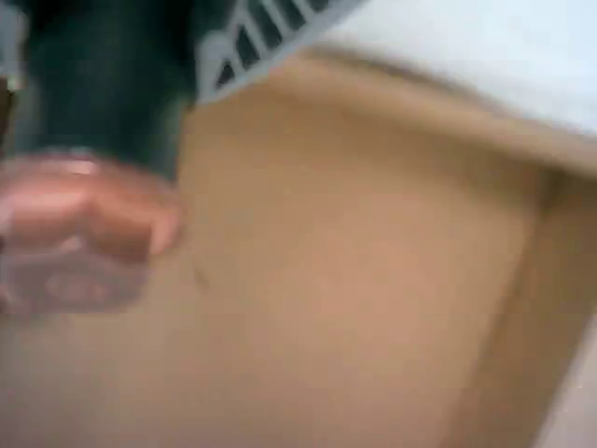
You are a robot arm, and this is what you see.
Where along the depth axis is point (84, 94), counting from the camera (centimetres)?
About 6.3 cm

